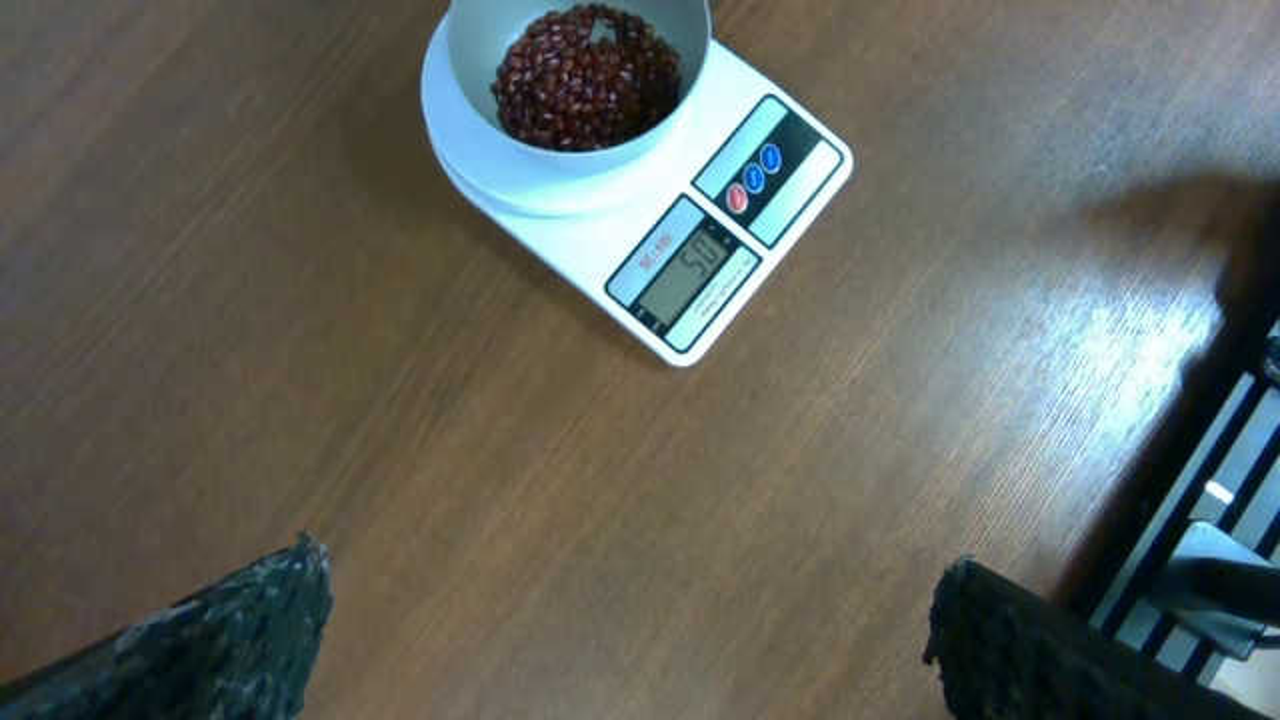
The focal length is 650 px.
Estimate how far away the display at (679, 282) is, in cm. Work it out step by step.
Real size ~ 5.2 cm
Endpoints: (652, 315), (715, 240)
Apparent size = sqrt((715 - 652)**2 + (315 - 240)**2) = 98 px
Depth = focal length * real size / apparent size = 650 * 5.2 / 98 = 34.5 cm
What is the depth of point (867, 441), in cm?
34.4
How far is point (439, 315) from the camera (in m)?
0.362
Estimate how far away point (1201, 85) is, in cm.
36.7
